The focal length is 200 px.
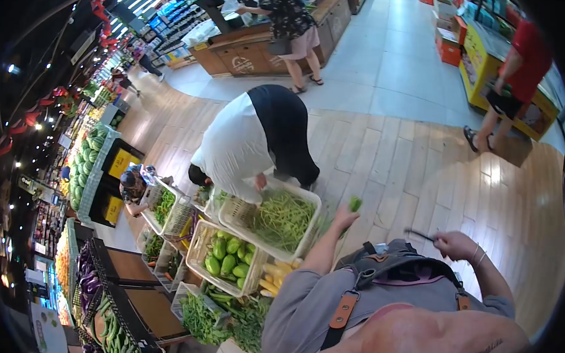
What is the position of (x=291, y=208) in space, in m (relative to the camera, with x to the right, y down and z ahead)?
(0.061, 0.218, 1.339)

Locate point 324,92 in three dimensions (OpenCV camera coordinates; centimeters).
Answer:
(47.3, -95.4, 204.2)

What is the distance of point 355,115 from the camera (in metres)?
1.87

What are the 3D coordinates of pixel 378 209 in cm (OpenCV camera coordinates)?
(74.0, 24.7, 137.9)

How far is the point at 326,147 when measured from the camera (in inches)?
68.20

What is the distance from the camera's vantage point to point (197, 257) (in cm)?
147.8

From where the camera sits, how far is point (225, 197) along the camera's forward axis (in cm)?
145.7

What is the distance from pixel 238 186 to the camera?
111.0 cm

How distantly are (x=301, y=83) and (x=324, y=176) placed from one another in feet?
3.90

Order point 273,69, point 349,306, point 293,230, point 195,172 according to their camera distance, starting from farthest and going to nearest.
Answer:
point 273,69 → point 293,230 → point 195,172 → point 349,306

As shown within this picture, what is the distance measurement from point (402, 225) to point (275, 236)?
3.296ft

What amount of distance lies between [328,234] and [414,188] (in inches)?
49.16

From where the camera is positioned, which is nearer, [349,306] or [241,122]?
[349,306]

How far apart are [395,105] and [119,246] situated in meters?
4.36

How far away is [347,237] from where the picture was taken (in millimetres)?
1389

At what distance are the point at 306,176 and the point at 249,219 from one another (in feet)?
2.01

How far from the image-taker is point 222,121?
0.88 metres

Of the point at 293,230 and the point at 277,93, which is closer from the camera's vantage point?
the point at 277,93

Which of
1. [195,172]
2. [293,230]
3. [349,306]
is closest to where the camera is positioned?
[349,306]

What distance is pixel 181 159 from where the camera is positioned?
8.187 ft

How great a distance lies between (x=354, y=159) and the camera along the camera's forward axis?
62.93 inches

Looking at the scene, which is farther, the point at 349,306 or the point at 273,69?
the point at 273,69

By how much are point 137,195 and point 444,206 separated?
10.381ft
